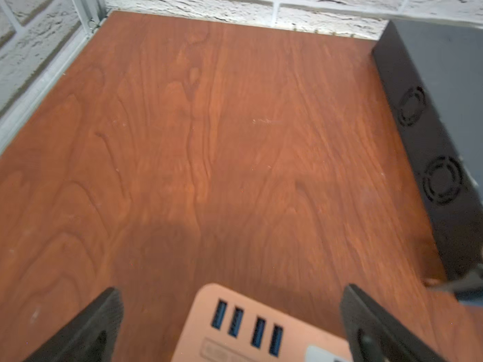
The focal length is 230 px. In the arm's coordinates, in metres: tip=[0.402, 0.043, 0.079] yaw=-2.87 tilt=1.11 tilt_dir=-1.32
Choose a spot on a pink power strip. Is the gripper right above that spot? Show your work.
Pink power strip: pixel (248, 325)
Spot straight below the gripper: (231, 304)
Offset right in the picture ≈ 0.008 m
Offset up in the picture ≈ -0.008 m
Picture right, in the arm's axes = (cos(yaw), sin(yaw)) = (cos(-2.87), sin(-2.87)) = (-0.963, -0.268)
Picture up, in the arm's axes = (-sin(yaw), cos(yaw)) = (0.268, -0.963)
Move = offset right · picture right + offset up · picture up = 0.008 · (-0.963, -0.268) + (-0.008) · (0.268, -0.963) = (-0.010, 0.006) m
Target = tip + move = (0.402, 0.043) + (-0.010, 0.006) = (0.392, 0.049) m
Length of the move = √((-0.010)² + 0.006²) = 0.012 m
Lined up (within 0.02 m)? 0.012 < 0.02, so yes
